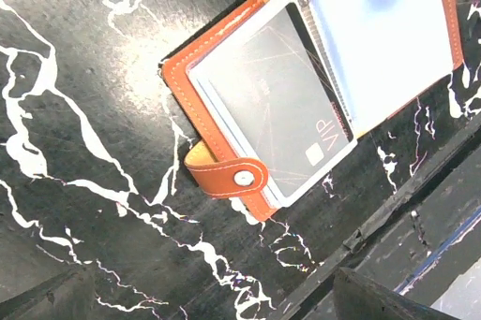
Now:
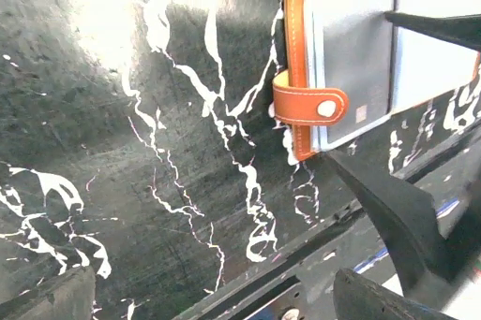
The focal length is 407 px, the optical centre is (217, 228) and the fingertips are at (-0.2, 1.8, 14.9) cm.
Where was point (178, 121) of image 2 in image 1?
[94, 230]
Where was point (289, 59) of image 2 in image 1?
[198, 129]
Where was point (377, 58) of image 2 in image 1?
[309, 93]
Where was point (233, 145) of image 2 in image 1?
[172, 230]
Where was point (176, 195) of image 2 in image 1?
[126, 295]
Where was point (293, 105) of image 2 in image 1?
[212, 181]
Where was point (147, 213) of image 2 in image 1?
out of view
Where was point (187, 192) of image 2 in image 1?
[137, 288]
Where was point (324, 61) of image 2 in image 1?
[239, 120]
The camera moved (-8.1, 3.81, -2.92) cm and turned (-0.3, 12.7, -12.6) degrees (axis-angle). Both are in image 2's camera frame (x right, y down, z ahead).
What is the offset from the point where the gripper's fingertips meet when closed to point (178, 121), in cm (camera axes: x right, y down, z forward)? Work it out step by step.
Same point in image 1: (94, 230)
Lens distortion: small
Without the rotation = (94, 230) rotated by (0.3, -12.7, 12.6) degrees = (-10, 188)
Disparity in x = -10 - 178 = -188 px
Pixels from centre = -10 - 217 = -227 px
Depth = (focal length * move right - pixels from centre * move ahead) / disparity = (407 * (-8.1) - (-227) * (-2.92)) / (-188) = (-3296.7 - 662.84) / (-188) = -3959.54 / (-188) = 21.1 cm
Right of the camera = (x - centre x) * depth / focal length = (178 - 217) * 21.1 / 407 = -2.0 cm
Down from the camera = (y - centre y) * depth / focal length = (121 - 228) * 21.1 / 407 = -5.5 cm
From the fingertips = (right, down, depth) - fingertips = (-2.0, -5.5, 21.1) - (-0.2, 1.8, 14.9) = (-1.8, -7.3, 6.2) cm
Between the fingers? no
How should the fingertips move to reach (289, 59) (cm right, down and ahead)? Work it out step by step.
Same point in image 1: (198, 129)
Lens distortion: small
Without the rotation = (198, 129) rotated by (0.3, -12.7, 12.6) degrees = (129, 112)
Disparity in x = 129 - 289 = -160 px
Pixels from centre = 129 - 217 = -88 px
Depth = (focal length * move right - pixels from centre * move ahead) / disparity = (407 * (-8.1) - (-88) * (-2.92)) / (-160) = (-3296.7 - 256.96) / (-160) = -3553.66 / (-160) = 22.2 cm
Right of the camera = (x - centre x) * depth / focal length = (289 - 217) * 22.2 / 407 = 3.9 cm
Down from the camera = (y - centre y) * depth / focal length = (59 - 228) * 22.2 / 407 = -9.2 cm
From the fingertips = (right, down, depth) - fingertips = (3.9, -9.2, 22.2) - (-0.2, 1.8, 14.9) = (4.1, -11.0, 7.3) cm
Between the fingers? no
